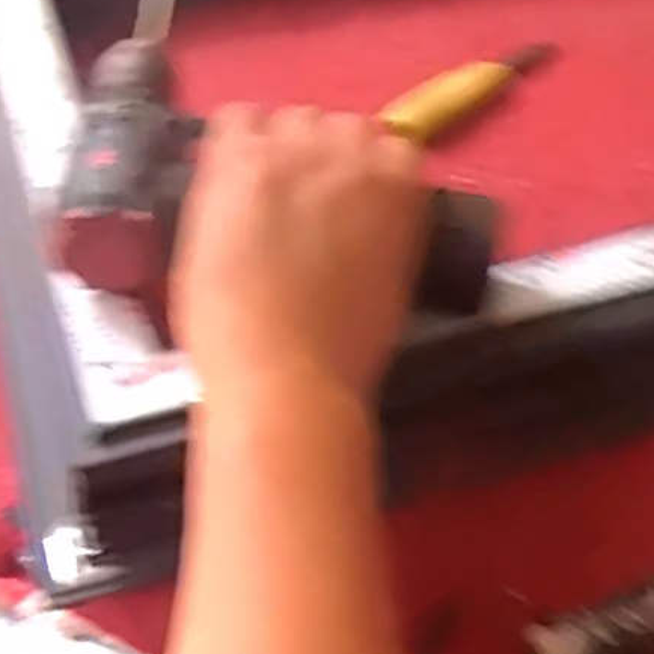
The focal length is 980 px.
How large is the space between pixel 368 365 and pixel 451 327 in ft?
0.219

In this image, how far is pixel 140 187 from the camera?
424 mm

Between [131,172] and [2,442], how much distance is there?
144 mm

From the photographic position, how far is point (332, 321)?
0.371 metres

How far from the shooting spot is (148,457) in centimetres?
39.5

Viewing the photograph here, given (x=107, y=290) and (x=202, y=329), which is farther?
(x=107, y=290)

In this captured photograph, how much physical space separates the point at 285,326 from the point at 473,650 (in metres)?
0.150

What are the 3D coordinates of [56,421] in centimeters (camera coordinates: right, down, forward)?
(-11.6, 4.0, 41.8)

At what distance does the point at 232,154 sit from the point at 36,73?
0.364 meters

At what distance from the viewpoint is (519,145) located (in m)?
0.666

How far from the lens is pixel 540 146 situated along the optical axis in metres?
0.666

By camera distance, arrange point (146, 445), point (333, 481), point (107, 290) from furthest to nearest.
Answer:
1. point (107, 290)
2. point (146, 445)
3. point (333, 481)

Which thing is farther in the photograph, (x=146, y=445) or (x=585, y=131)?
(x=585, y=131)

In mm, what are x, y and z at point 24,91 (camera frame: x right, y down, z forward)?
(-222, -173, 706)

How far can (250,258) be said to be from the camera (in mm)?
376

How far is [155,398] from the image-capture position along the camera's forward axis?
0.407 m

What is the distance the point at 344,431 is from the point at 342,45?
0.502m

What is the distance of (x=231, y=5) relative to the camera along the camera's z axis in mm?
754

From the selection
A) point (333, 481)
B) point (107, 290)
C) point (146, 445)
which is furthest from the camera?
point (107, 290)

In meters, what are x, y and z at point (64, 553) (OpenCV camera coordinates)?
(-0.115, 0.099, 0.428)

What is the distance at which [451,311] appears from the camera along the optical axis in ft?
1.416

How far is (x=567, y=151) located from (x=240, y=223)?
349 mm
